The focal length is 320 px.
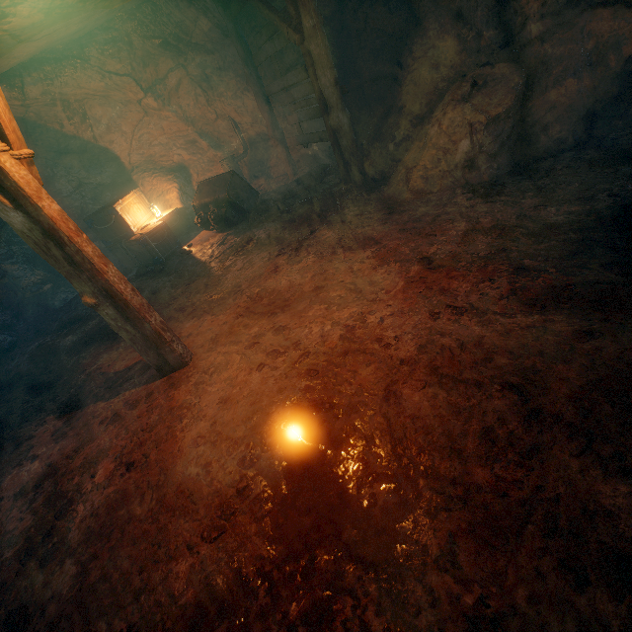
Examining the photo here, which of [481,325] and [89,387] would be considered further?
[89,387]

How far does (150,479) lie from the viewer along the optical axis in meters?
3.12

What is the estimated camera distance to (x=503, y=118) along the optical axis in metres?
4.80

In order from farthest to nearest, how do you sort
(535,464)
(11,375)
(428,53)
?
(11,375) > (428,53) > (535,464)

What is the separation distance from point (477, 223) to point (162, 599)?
196 inches

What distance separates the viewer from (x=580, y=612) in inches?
58.5

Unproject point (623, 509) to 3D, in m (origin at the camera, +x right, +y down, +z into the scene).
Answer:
(1.62, 1.02, 1.67)

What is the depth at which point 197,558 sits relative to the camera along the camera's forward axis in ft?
7.69

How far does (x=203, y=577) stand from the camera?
2.22 meters

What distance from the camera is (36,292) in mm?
9156

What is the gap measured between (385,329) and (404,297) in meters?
0.53

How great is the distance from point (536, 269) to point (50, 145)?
42.9 ft

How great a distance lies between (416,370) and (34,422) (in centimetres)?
551

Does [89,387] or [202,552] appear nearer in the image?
[202,552]

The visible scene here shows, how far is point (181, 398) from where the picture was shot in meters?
3.92

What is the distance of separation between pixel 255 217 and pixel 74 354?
508 centimetres

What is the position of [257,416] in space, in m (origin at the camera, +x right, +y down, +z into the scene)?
(-0.57, 0.97, 3.04)

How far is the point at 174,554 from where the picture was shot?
2.43 m

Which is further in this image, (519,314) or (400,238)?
(400,238)

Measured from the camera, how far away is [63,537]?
301 centimetres

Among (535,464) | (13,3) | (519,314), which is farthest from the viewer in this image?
(13,3)

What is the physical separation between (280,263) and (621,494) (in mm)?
5023

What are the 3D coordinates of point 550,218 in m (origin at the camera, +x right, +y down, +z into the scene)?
(2.85, -1.18, 3.85)
